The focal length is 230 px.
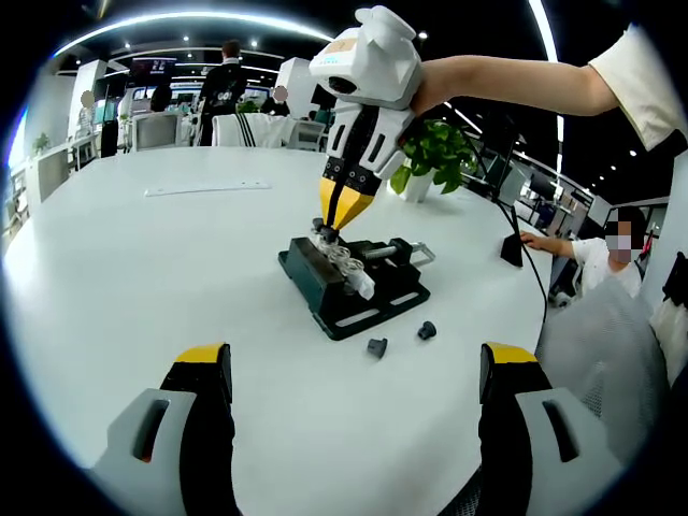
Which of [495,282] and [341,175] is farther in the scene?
[495,282]

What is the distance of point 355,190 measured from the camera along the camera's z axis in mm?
203

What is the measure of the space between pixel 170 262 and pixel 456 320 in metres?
0.365

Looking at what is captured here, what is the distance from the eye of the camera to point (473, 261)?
445 millimetres

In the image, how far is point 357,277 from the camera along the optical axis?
21.4 cm

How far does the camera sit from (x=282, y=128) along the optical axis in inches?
42.08

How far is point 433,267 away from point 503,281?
0.187 metres

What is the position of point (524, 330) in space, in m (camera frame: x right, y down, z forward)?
(0.272, 0.126, 0.267)

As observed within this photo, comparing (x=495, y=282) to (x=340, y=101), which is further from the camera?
(x=495, y=282)

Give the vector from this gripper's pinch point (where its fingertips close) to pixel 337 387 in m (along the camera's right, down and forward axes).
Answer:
(-0.015, 0.049, 0.040)

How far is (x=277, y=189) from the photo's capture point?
51.8 centimetres

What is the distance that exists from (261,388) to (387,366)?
0.360 ft

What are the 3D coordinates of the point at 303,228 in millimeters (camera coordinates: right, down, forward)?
(-80, -37, 377)

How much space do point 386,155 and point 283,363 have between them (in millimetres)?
192

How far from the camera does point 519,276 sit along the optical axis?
446 millimetres

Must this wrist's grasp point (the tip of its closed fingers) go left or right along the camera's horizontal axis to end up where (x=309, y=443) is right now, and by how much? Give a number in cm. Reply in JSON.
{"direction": "left", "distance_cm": 3.2}

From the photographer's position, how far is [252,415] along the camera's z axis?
116 mm

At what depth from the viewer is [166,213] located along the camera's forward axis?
11.80 inches

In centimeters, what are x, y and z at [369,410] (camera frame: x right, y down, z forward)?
(1.3, 12.2, 14.3)

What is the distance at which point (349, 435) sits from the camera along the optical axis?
0.398 feet

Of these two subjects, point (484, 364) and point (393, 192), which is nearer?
point (484, 364)

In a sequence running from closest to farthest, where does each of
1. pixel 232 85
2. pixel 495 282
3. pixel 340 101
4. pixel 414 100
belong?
pixel 414 100
pixel 340 101
pixel 495 282
pixel 232 85

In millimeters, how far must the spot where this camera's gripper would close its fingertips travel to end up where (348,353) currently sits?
81

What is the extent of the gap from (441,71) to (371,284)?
21.3 centimetres

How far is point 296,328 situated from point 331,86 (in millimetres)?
211

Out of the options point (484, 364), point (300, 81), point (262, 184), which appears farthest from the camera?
point (300, 81)

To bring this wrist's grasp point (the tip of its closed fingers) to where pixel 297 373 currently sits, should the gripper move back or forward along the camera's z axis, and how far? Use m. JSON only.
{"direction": "forward", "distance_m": 0.043}
